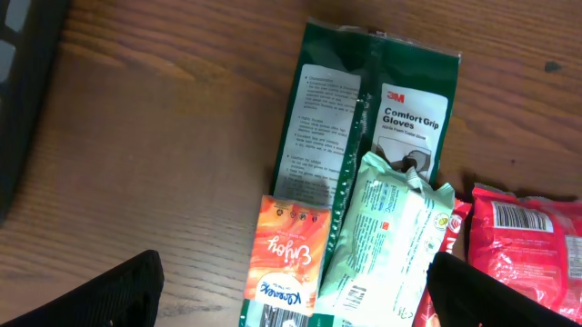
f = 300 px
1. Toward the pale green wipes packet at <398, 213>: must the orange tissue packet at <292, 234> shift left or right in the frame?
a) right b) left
a) right
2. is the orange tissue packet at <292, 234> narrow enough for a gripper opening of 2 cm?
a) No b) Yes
a) No
